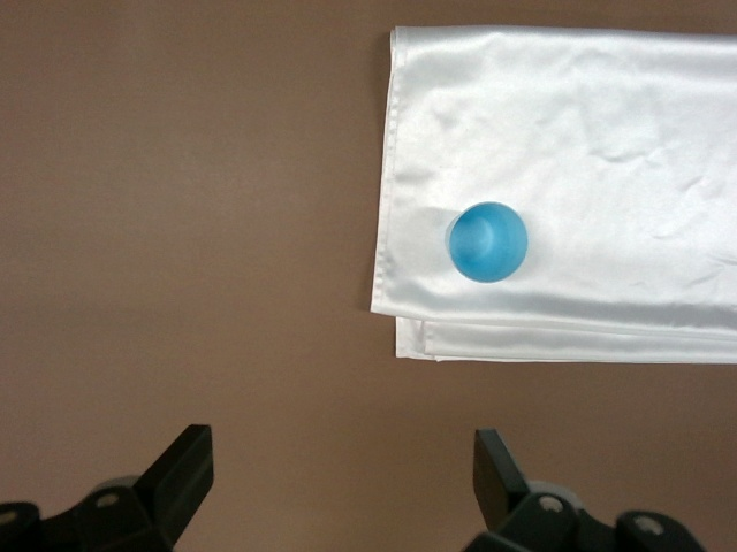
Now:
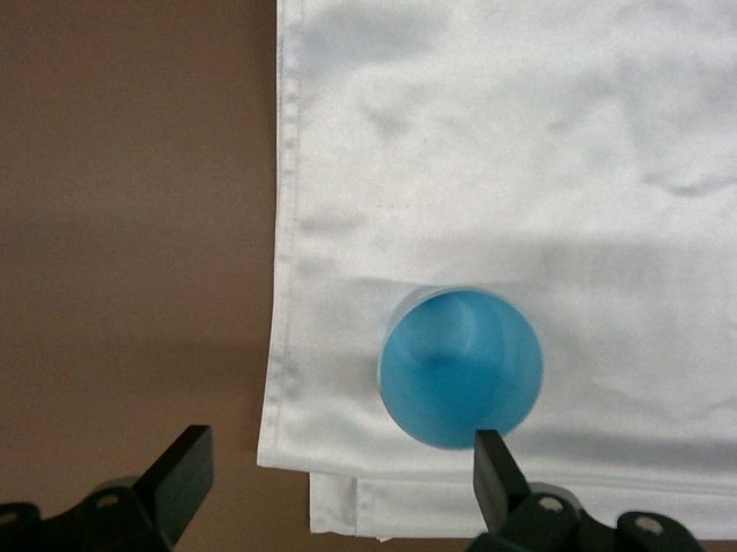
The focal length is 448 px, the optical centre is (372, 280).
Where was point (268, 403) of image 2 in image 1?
[377, 277]
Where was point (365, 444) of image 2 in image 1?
[430, 302]
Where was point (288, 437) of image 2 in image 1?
[388, 296]
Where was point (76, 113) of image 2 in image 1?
[272, 114]
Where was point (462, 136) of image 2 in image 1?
[487, 127]
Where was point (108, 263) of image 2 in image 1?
[287, 199]
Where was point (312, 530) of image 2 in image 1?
[397, 356]
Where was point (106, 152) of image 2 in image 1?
[288, 135]
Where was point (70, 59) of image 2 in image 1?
[270, 84]
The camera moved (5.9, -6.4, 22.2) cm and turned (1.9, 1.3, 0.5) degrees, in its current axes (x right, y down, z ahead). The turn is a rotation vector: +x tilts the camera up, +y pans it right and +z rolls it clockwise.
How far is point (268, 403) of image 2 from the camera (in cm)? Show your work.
In image 1: (377, 277)
Lens distortion: small
Corrected for the turn = (377, 277) rotated by (-1.9, -1.3, -0.5) degrees = (367, 292)
Disparity in y = 292 - 403 = -111 px
Pixels from centre = 292 - 280 = 12 px
Depth = (focal length * move down - pixels from centre * move ahead) / disparity = (448 * (-6.4) - 12 * 22.2) / (-111) = (-2867.2 - 266.4) / (-111) = -3133.6 / (-111) = 28.2 cm
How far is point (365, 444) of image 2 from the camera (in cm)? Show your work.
In image 1: (430, 302)
Lens distortion: small
Corrected for the turn = (430, 302) rotated by (-1.9, -1.3, -0.5) degrees = (420, 316)
Disparity in y = 316 - 444 = -128 px
Pixels from centre = 316 - 280 = 36 px
Depth = (focal length * move down - pixels from centre * move ahead) / disparity = (448 * (-6.4) - 36 * 22.2) / (-128) = (-2867.2 - 799.2) / (-128) = -3666.4 / (-128) = 28.6 cm
